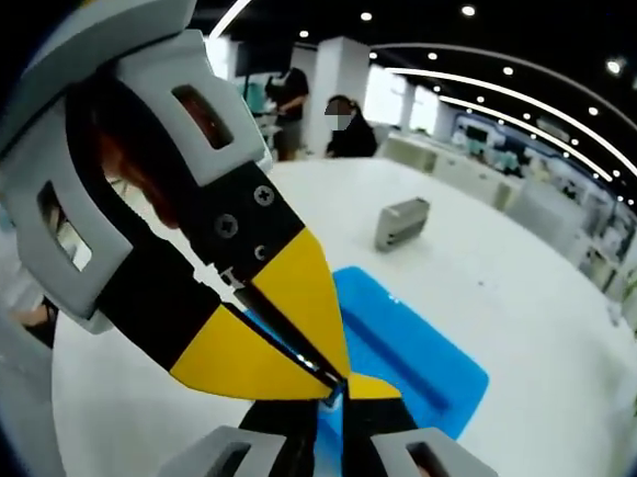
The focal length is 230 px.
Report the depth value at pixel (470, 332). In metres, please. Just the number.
0.22
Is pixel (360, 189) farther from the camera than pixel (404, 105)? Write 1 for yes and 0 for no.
0
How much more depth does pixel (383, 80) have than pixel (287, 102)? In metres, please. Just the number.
1.92
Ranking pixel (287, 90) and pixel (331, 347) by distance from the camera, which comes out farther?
pixel (287, 90)
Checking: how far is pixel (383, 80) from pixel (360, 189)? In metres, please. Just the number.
4.65
